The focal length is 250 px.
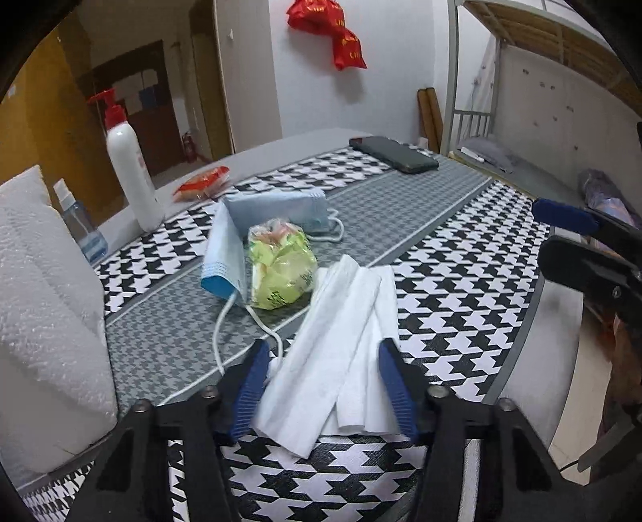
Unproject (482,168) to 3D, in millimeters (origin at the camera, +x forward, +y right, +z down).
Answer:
(1042, 869, -608)

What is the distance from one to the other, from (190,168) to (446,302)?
3424mm

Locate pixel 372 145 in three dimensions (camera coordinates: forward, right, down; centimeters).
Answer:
(37.2, 8.6, -22.8)

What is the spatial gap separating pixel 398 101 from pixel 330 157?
5.710 ft

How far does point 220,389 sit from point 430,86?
254.7 centimetres

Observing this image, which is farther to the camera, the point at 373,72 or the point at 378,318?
the point at 373,72

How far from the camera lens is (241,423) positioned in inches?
2.76

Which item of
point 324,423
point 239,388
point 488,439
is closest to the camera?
point 488,439

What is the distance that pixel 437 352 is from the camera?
138mm

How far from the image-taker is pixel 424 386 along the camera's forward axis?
0.265 ft

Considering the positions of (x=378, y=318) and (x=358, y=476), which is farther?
(x=378, y=318)

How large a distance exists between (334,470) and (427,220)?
231mm

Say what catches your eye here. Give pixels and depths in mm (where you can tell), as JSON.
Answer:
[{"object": "phone", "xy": [393, 153], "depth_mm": 344}, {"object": "small spray bottle", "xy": [81, 229]}, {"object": "houndstooth table", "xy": [460, 290], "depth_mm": 169}, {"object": "folded white cloth", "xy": [341, 349], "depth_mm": 127}, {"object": "pump bottle", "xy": [128, 168], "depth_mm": 192}, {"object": "blue face mask", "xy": [226, 251], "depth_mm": 157}]

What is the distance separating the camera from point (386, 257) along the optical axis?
7.78 inches

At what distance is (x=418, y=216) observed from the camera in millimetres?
238

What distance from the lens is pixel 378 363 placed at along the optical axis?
0.409 ft

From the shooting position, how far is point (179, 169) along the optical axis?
2.71 m

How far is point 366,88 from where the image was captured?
1270 millimetres
